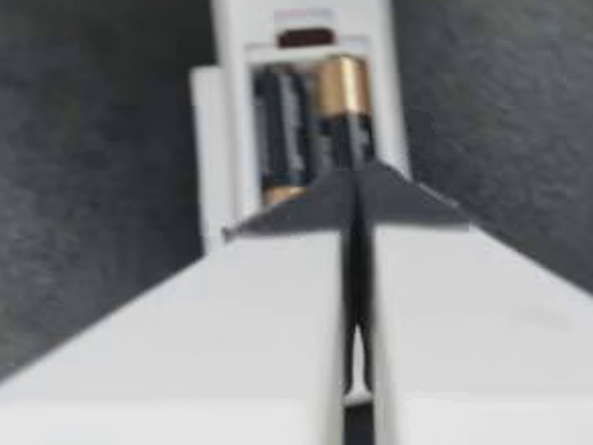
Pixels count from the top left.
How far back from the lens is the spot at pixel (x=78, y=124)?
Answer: 13.8 inches.
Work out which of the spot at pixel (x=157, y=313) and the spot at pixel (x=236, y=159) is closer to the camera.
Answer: The spot at pixel (x=157, y=313).
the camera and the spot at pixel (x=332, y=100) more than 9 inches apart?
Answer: Yes.
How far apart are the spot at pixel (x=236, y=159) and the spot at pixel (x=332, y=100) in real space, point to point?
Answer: 1.1 inches.
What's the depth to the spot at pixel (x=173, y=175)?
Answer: 13.6 inches.
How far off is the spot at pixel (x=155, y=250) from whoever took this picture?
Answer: 13.3 inches.
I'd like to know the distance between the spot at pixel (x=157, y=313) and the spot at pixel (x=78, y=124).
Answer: 10.8 inches.
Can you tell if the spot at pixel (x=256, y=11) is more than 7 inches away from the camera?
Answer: Yes.
